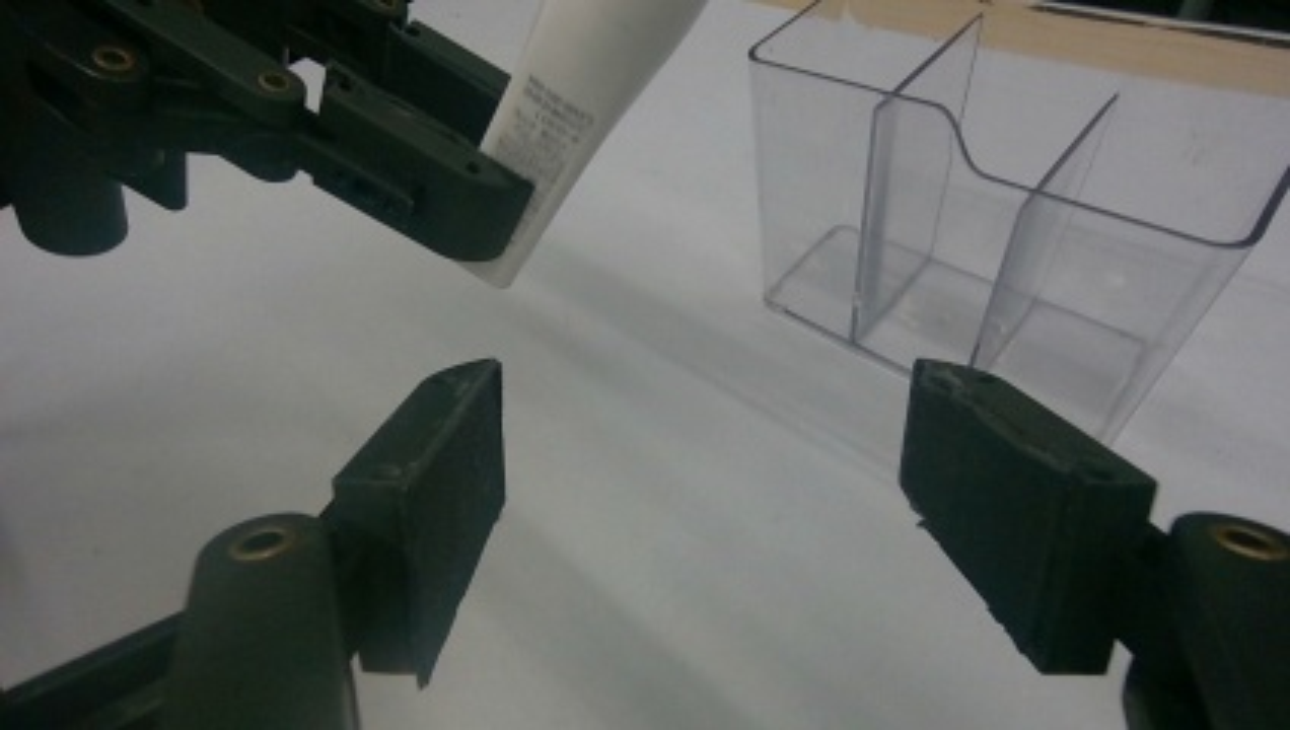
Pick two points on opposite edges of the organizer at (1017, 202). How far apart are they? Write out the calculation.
Real size ≈ 12.2 cm
Edge pixels: (759, 154), (1227, 278)
Size in the image = √((1227 - 759)² + (278 - 154)²) = 484 px
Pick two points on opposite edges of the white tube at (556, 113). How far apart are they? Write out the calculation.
Real size ≈ 1.9 cm
Edge pixels: (511, 82), (598, 143)
Size in the image = √((598 - 511)² + (143 - 82)²) = 106 px
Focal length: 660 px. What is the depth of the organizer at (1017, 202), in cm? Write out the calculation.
Depth = focal length × real size / size in the image = 660 × 12.2 / 484 = 16.6 cm
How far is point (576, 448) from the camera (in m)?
0.235
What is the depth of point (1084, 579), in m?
0.069
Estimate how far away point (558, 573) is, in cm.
20.6
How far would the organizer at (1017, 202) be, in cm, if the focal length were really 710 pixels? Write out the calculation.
Depth = focal length × real size / size in the image = 710 × 12.2 / 484 = 17.9 cm
